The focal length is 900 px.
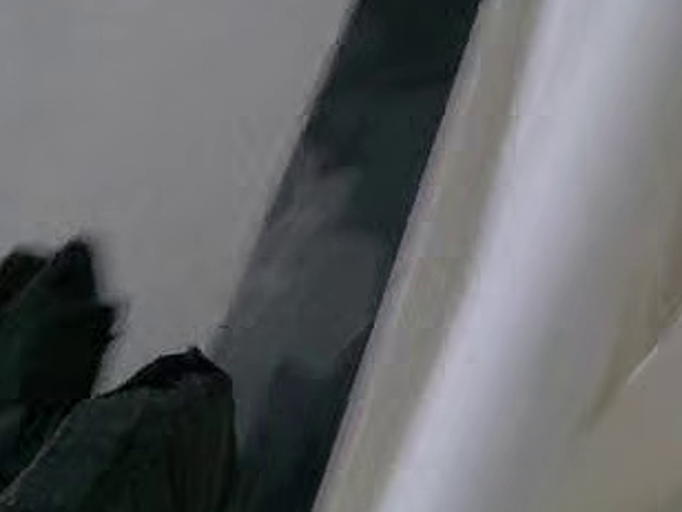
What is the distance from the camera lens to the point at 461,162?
0.772 feet

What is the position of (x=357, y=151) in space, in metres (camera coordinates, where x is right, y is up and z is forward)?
(0.008, 0.045, 0.395)

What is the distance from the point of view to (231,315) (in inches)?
17.23

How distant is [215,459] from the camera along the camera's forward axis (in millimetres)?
96

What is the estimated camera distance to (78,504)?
0.243ft

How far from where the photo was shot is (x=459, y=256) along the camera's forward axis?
230 millimetres

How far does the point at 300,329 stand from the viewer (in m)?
0.37

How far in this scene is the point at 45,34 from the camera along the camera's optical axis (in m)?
0.91

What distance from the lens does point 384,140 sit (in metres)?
0.38

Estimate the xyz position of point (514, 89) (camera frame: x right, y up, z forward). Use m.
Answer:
(0.046, 0.044, 0.235)

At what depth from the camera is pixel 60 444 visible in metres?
0.08
